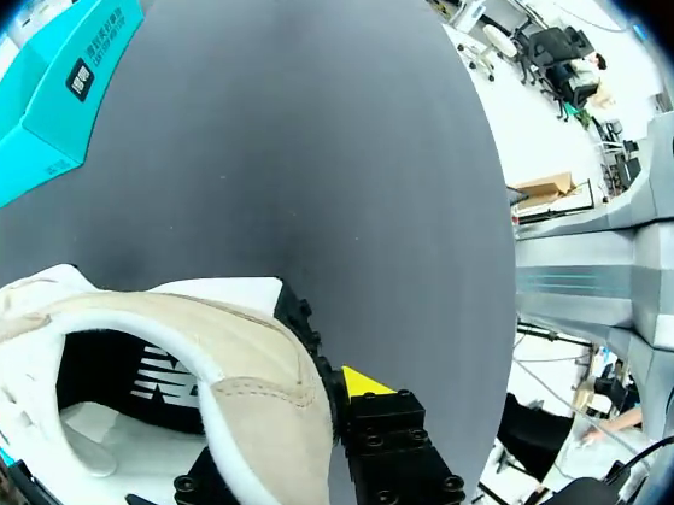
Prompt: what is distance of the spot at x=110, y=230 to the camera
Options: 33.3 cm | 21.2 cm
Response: 21.2 cm

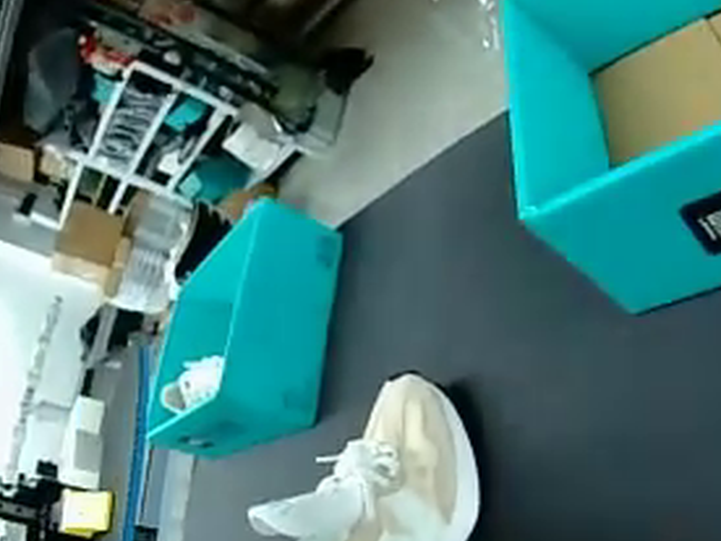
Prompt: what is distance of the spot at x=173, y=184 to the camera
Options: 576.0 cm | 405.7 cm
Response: 405.7 cm

